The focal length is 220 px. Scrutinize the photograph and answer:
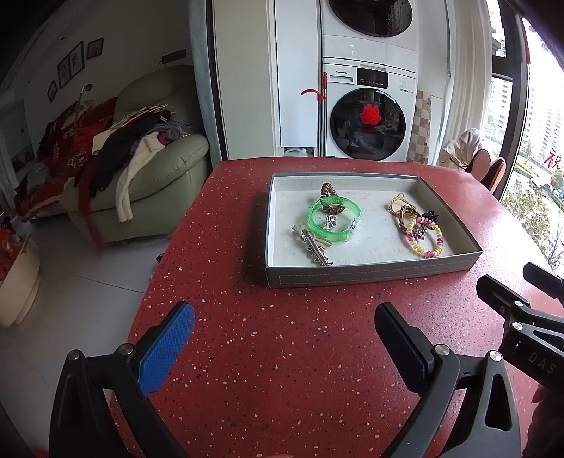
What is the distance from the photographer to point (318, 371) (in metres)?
0.164

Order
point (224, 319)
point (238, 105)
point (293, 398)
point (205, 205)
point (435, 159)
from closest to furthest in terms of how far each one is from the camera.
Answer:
point (293, 398) < point (224, 319) < point (205, 205) < point (238, 105) < point (435, 159)

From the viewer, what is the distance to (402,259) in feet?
0.813

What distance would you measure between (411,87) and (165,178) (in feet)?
4.725

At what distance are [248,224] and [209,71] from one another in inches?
37.88

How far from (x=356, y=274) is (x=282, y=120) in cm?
127.7

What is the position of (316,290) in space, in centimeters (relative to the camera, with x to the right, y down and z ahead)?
(3.4, 5.3, 22.9)

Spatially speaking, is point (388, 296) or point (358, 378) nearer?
point (358, 378)

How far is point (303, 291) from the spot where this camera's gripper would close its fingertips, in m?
0.101

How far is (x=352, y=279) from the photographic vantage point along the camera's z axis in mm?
223

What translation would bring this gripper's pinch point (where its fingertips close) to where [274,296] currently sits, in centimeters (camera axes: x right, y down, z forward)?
(-1.0, 2.5, 9.5)

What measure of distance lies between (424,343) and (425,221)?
0.272m

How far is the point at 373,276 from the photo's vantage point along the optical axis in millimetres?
220

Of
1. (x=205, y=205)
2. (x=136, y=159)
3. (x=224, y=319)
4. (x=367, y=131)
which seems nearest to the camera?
(x=224, y=319)

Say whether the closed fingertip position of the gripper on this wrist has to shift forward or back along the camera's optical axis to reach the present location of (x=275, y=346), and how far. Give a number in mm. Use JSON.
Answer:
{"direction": "forward", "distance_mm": 54}

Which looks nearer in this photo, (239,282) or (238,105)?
(239,282)

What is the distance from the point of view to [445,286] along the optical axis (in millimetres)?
214

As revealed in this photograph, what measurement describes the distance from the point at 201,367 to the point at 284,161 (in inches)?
18.06

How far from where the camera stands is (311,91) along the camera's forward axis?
88.7cm

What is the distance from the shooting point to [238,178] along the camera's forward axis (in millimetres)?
442

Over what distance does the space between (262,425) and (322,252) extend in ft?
0.658

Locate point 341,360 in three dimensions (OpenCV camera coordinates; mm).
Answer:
(51, 107, 169)

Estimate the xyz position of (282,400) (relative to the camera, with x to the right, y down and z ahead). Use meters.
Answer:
(-0.002, 0.132, 0.145)

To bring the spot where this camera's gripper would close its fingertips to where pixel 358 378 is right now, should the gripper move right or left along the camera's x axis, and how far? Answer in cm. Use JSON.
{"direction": "right", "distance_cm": 6.5}

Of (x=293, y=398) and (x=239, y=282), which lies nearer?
(x=293, y=398)

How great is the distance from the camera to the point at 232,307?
217 millimetres

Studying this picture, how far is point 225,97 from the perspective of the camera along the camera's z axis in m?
0.862
